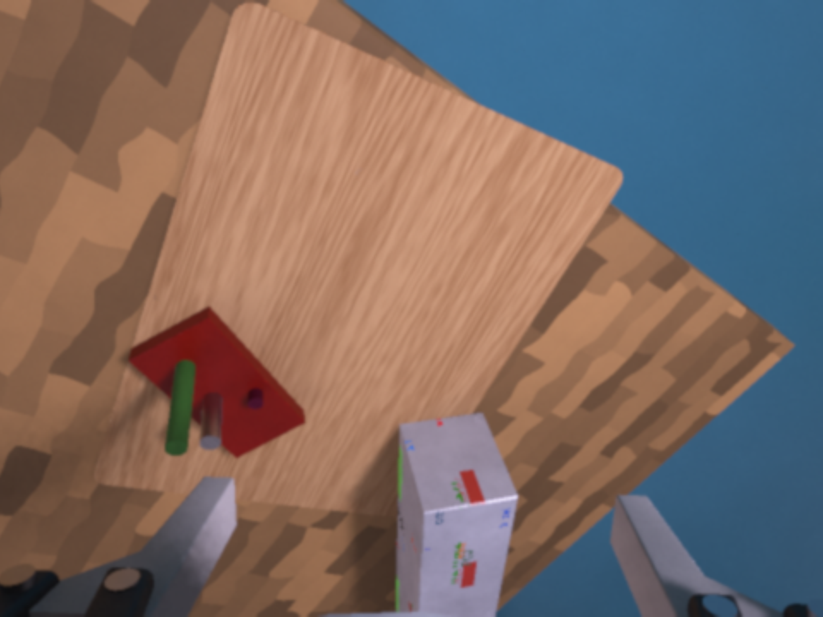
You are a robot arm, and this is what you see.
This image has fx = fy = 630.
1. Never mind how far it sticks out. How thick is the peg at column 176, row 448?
around 1.0 centimeters
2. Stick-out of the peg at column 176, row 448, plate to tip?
around 5.6 centimeters
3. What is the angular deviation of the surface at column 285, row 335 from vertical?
around 90°
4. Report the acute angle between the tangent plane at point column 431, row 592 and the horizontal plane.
around 0°
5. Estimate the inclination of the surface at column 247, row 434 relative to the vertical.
around 90°
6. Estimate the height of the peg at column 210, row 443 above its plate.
around 3.2 centimeters
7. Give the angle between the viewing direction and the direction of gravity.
around 37°
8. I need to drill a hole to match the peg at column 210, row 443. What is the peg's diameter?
around 1.0 centimeters
